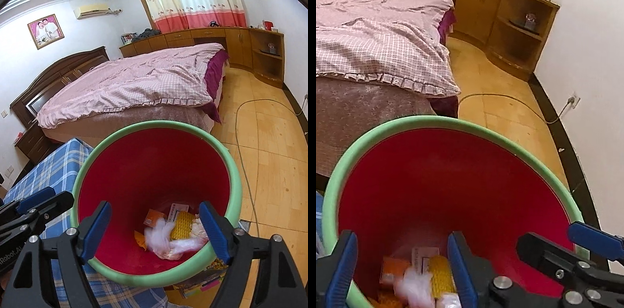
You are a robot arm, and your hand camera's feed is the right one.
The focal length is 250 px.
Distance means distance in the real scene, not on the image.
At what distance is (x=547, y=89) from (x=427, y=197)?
5.699ft

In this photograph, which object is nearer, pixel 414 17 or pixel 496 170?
pixel 496 170

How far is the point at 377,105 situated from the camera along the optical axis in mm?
545

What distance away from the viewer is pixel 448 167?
1.013 feet

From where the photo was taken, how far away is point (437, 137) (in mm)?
279

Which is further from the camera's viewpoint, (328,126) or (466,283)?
(328,126)

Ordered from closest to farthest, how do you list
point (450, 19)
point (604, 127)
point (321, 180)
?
point (321, 180)
point (604, 127)
point (450, 19)

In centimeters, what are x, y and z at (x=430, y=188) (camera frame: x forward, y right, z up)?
(32.6, -5.2, -4.7)

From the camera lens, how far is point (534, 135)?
60.70 inches

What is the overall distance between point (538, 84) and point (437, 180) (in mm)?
1904

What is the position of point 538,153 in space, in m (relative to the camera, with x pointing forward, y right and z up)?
(1.418, 0.407, 0.010)

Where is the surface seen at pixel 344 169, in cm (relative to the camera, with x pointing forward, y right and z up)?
(18.4, -10.3, -1.2)

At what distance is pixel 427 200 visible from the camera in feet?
1.115

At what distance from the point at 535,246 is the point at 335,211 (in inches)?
5.59

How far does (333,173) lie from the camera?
0.177m

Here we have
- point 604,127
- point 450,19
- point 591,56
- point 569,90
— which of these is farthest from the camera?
point 450,19

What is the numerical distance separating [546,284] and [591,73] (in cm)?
139.2

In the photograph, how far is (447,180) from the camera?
32.3 centimetres

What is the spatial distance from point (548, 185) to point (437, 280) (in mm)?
224

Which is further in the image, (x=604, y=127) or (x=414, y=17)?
(x=604, y=127)

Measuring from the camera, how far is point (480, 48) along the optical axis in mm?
2556

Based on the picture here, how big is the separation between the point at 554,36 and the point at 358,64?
5.919 feet

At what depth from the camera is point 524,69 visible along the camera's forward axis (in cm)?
215.4
